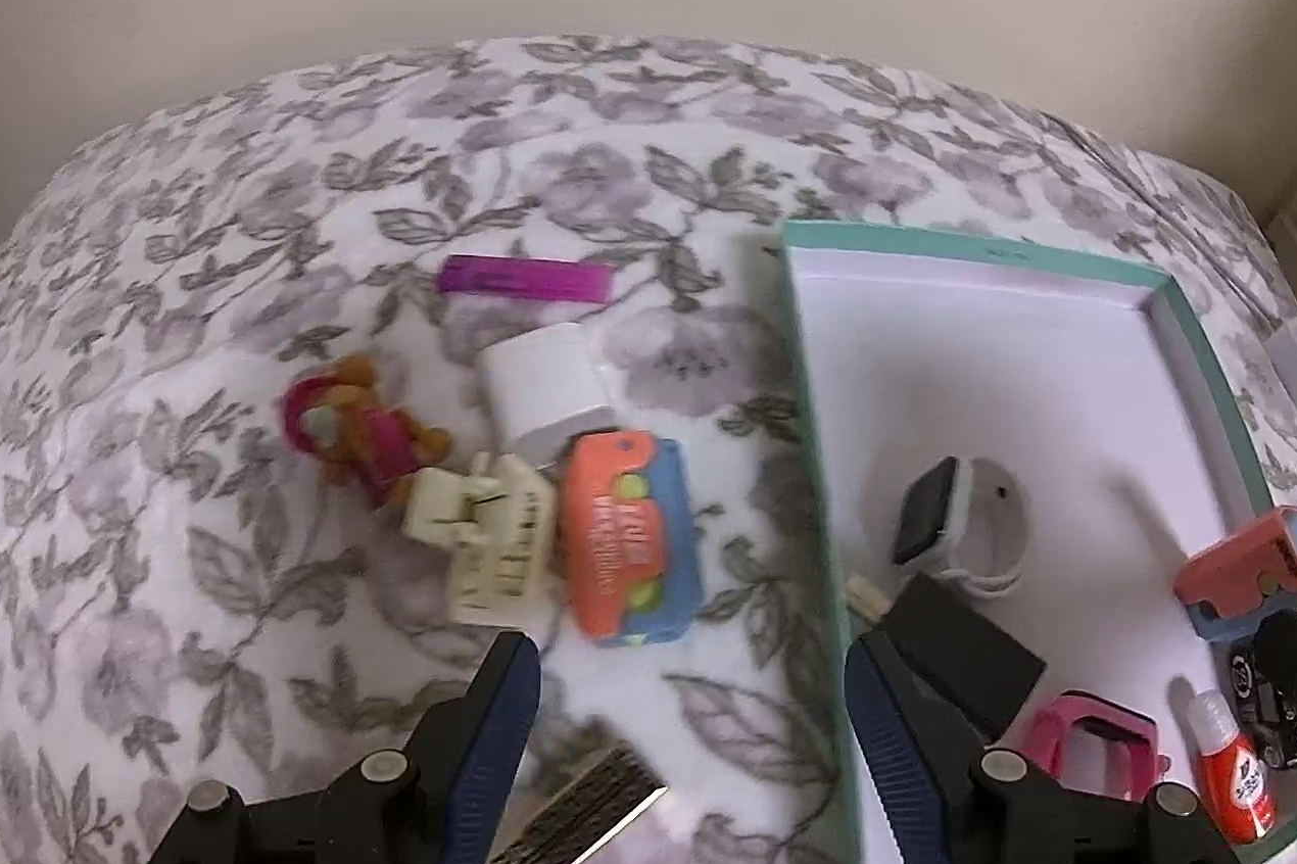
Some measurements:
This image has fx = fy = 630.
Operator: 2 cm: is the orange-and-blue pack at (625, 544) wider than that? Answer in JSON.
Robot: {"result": true}
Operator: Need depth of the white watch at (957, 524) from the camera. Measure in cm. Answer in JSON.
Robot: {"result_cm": 18.3}
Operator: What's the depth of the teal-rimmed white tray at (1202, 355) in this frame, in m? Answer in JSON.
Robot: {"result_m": 0.241}
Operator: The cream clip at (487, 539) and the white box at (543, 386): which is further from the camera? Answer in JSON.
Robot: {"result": "white box"}
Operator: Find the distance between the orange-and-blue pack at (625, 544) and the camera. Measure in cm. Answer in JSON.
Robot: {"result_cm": 19.3}
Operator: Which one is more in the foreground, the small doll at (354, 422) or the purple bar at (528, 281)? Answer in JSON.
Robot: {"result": "small doll"}
